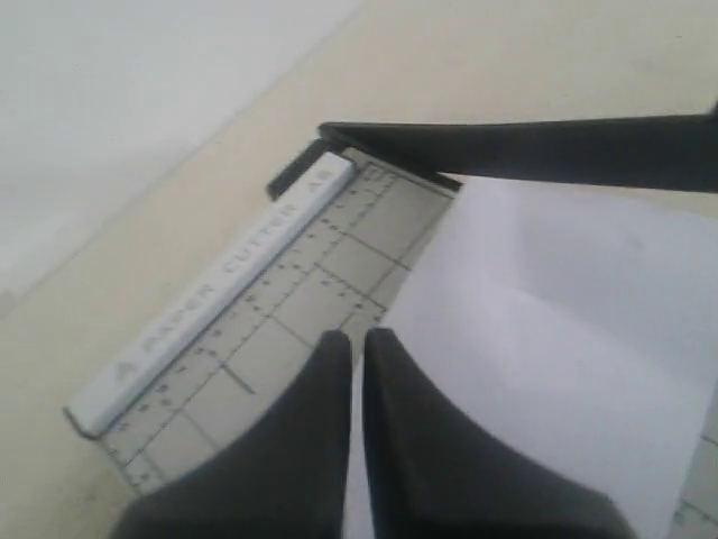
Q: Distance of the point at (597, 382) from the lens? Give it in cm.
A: 17.5
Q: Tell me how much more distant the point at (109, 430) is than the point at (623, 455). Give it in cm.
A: 5.4
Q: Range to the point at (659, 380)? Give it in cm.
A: 16.9
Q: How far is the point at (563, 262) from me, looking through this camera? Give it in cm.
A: 20.0
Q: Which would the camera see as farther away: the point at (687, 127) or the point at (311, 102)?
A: point at (311, 102)
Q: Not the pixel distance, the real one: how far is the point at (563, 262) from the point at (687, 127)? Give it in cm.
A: 6.5
